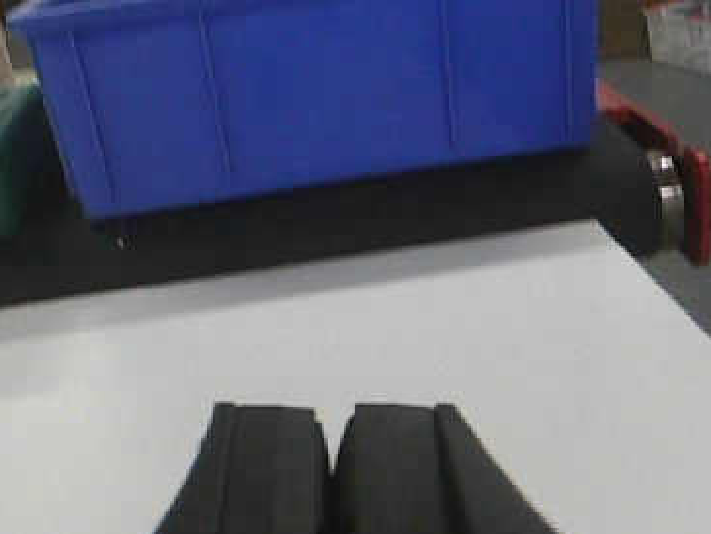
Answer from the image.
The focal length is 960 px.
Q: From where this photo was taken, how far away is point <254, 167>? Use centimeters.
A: 79.3 cm
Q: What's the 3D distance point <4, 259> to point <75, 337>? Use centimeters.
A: 12.9 cm
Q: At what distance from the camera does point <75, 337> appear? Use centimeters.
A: 70.1 cm
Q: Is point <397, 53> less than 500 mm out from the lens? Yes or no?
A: No
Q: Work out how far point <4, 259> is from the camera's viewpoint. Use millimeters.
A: 783 mm
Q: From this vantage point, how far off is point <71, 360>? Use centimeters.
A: 66.8 cm
